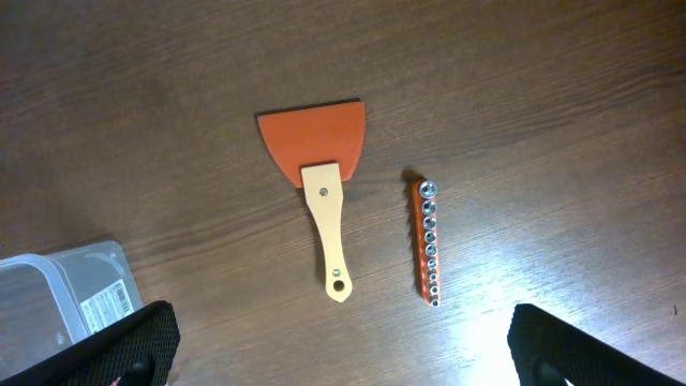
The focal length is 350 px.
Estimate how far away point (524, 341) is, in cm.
8.7
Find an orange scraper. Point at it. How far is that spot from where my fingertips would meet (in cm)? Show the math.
Where the fingertips would meet: at (339, 319), depth: about 9.5 cm
Orange scraper: at (313, 135), depth: about 32.0 cm
Forward = object depth - fingertip depth = 32.0 - 9.5 = 22.5 cm
Right of the fingertips: about -2.4 cm
Down from the fingertips: about -8.6 cm
Total distance = sqrt(forward^2 + right^2 + down^2) = sqrt(22.5^2 + (-2.4)^2 + (-8.6)^2) = 24.2 cm
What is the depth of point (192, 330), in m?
0.34
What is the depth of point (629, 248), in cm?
35.0
